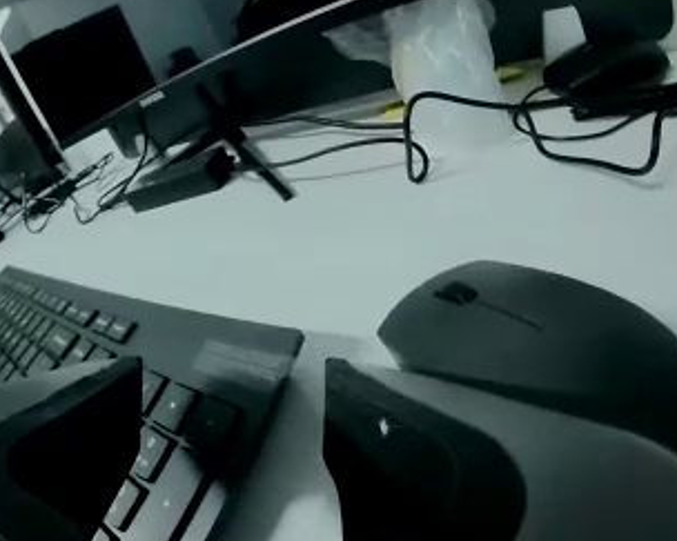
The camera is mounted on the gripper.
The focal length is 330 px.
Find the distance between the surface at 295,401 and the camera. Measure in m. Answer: Somewhere near 0.136m.
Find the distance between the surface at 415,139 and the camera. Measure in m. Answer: Somewhere near 0.257m.
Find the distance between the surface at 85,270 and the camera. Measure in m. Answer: Somewhere near 0.276m.
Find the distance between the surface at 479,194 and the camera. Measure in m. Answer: Somewhere near 0.196m.
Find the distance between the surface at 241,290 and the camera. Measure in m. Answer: Somewhere near 0.195m.
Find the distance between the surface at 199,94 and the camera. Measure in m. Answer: Somewhere near 0.367m.
